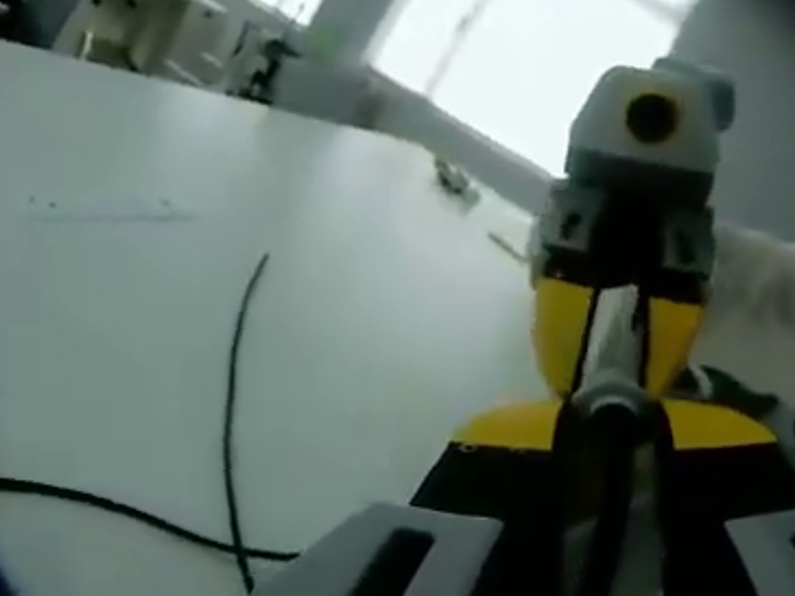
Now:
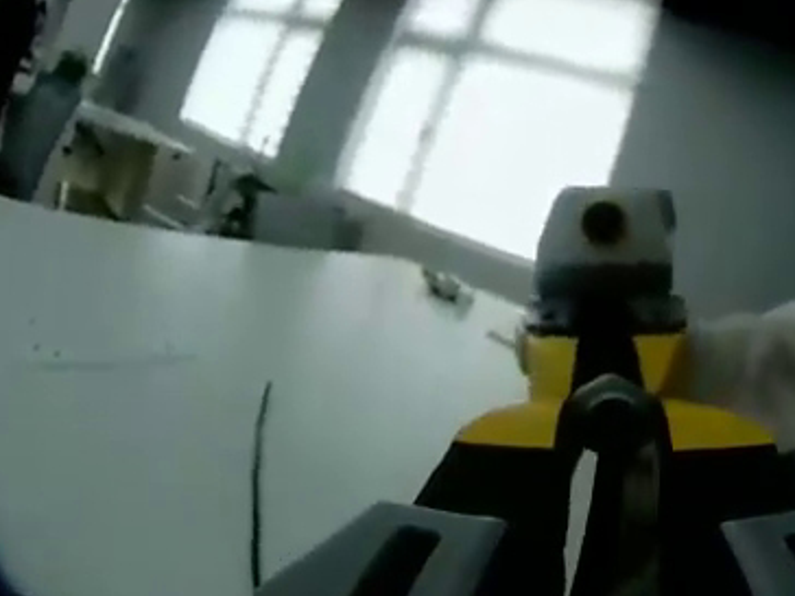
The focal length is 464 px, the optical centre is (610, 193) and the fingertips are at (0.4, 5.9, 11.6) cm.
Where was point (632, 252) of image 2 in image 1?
[675, 154]
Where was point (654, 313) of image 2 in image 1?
[680, 246]
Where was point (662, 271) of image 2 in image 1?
[702, 178]
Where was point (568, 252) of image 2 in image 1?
[608, 140]
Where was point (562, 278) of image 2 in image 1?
[596, 167]
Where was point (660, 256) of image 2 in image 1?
[704, 164]
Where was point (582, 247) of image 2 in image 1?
[623, 137]
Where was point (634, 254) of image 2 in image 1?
[677, 158]
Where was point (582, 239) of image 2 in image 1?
[624, 128]
